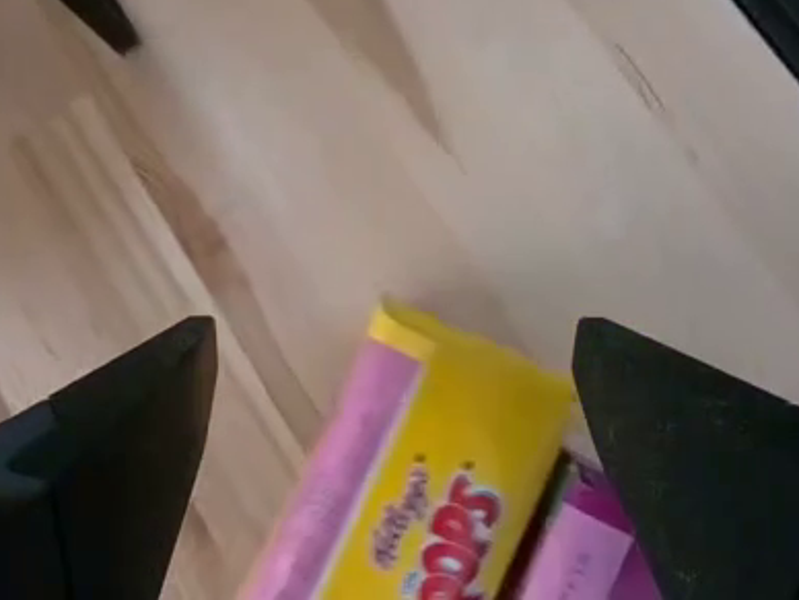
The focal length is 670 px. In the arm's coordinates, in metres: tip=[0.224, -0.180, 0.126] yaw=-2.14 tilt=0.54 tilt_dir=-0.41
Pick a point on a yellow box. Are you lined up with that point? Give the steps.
Yellow box: at (427, 458)
Going straight down, the gripper lands at: (406, 353)
Gap right in the picture ≈ 0.003 m
Gap up in the picture ≈ -0.018 m
Picture right, in the arm's axes = (cos(yaw), sin(yaw)) = (cos(-2.14), sin(-2.14)) = (-0.539, -0.842)
Picture up, in the arm's axes = (-sin(yaw), cos(yaw)) = (0.842, -0.539)
Move = gap right × picture right + gap up × picture up = 0.003 × (-0.539, -0.842) + (-0.018) × (0.842, -0.539) = (-0.017, 0.007) m
Target = tip + move = (0.224, -0.180) + (-0.017, 0.007) = (0.207, -0.173) m
Distance to move = √((-0.017)² + 0.007²) = 0.018 m
Lined up (within 0.02 m)? 0.018 < 0.02, so yes
